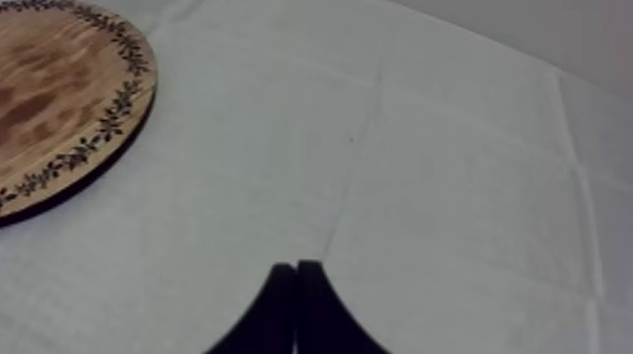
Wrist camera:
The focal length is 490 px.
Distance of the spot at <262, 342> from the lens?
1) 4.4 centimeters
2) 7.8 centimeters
2
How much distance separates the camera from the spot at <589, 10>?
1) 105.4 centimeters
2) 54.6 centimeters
2
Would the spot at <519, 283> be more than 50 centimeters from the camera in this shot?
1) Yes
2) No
2
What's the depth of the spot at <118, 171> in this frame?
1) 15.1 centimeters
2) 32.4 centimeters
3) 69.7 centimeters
2
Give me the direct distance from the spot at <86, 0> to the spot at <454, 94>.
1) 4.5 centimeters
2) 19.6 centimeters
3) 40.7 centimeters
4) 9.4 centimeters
3
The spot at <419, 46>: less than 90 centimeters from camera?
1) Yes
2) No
1
